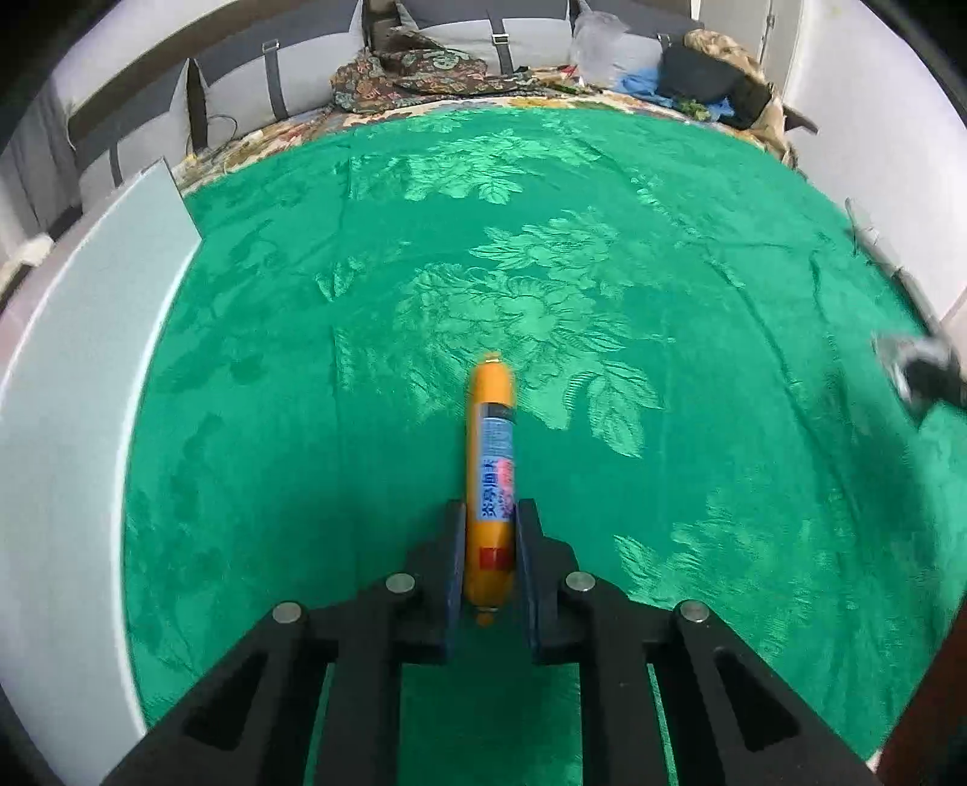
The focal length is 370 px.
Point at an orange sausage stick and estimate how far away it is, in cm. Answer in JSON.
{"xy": [488, 571], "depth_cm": 10.4}
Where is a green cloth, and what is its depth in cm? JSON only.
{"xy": [683, 309], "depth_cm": 17.8}
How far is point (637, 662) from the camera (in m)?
0.053
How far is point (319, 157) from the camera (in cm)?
30.7
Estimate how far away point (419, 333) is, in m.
0.170
